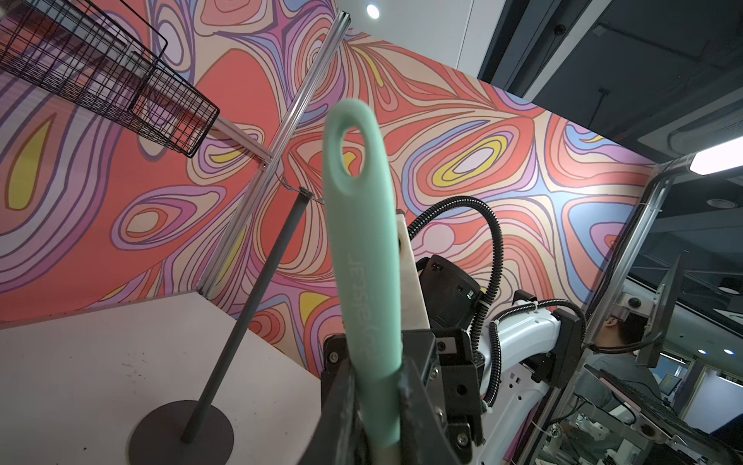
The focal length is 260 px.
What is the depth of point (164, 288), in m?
0.71
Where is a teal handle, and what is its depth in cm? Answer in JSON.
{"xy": [372, 200], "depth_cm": 6.5}
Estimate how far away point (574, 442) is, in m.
1.05
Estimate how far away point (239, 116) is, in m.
0.69
